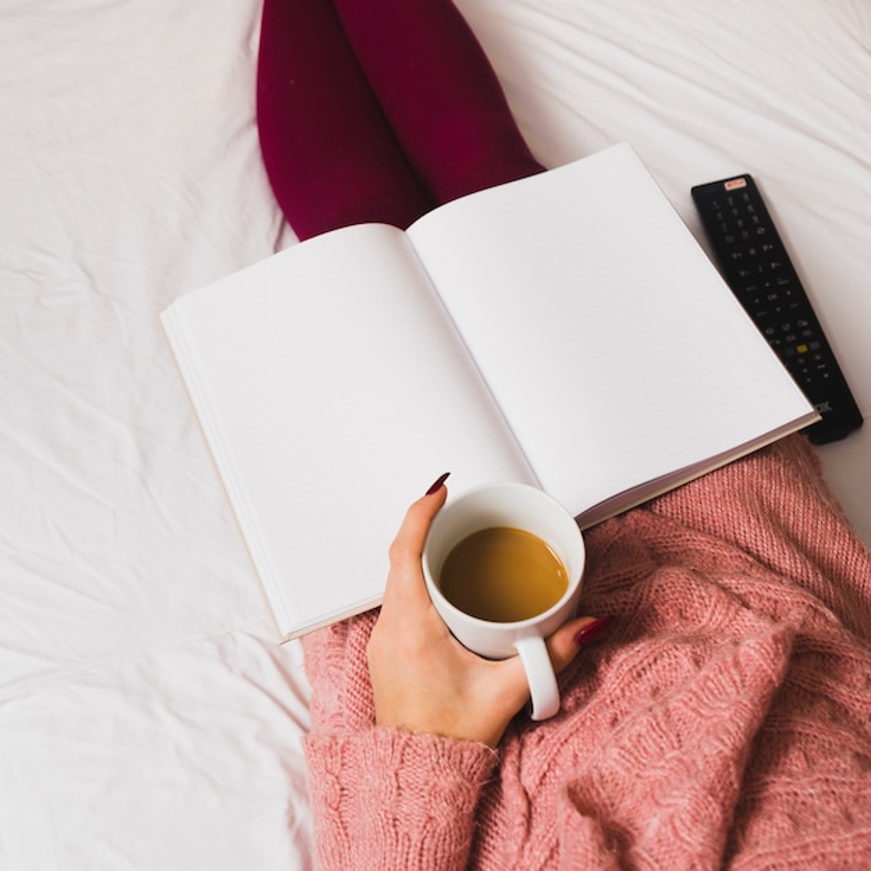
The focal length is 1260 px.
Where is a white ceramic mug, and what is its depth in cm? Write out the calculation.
Pixel: (526, 630)
Edge pixels: (490, 486), (540, 717)
Apparent span = sqrt((540 - 490)^2 + (717 - 486)^2) = 236 px
True span ≈ 11.6 cm
Distance from the camera = focal length * true span / apparent span = 1260 * 11.6 / 236 = 61.9 cm
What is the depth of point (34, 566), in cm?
77.4
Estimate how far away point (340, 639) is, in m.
0.708
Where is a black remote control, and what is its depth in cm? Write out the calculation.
Pixel: (775, 299)
Edge pixels: (714, 182), (845, 433)
Apparent span = sqrt((845 - 714)^2 + (433 - 182)^2) = 283 px
True span ≈ 19.8 cm
Distance from the camera = focal length * true span / apparent span = 1260 * 19.8 / 283 = 88.2 cm
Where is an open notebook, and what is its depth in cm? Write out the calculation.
Pixel: (468, 373)
Edge pixels: (206, 440), (735, 306)
Apparent span = sqrt((735 - 206)^2 + (440 - 306)^2) = 546 px
True span ≈ 31.9 cm
Distance from the camera = focal length * true span / apparent span = 1260 * 31.9 / 546 = 73.6 cm
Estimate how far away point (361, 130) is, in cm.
92.8
